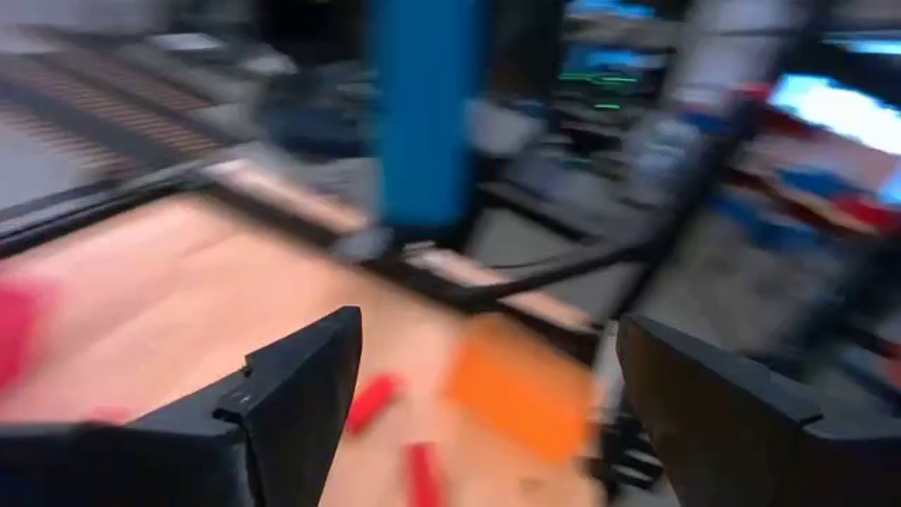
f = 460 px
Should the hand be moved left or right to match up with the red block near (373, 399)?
Left
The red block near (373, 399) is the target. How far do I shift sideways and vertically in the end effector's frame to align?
102 millimetres left; 268 millimetres down
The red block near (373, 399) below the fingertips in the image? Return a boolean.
True
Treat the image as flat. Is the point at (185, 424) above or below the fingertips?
Below
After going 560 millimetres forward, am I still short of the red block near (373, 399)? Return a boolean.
False
